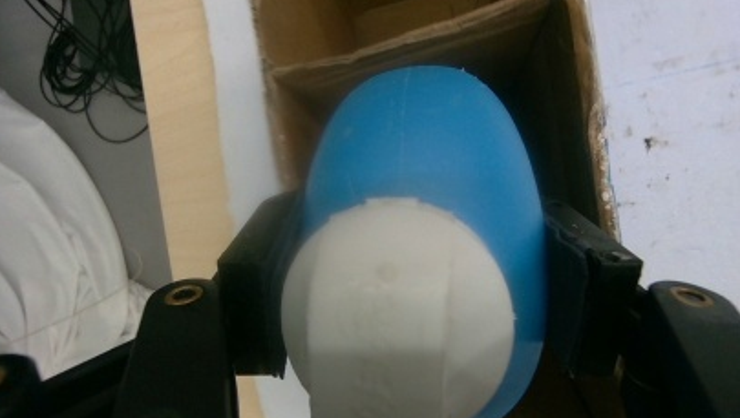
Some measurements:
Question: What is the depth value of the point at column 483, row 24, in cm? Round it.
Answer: roughly 12 centimetres

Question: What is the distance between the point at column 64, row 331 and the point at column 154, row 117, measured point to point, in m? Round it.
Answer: roughly 1.12 metres

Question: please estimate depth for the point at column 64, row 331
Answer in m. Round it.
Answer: roughly 1.14 metres

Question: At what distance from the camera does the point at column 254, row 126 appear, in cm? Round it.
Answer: roughly 32 centimetres

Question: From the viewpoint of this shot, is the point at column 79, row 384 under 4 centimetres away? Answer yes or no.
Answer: no

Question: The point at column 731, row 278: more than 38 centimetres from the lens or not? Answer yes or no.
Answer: no

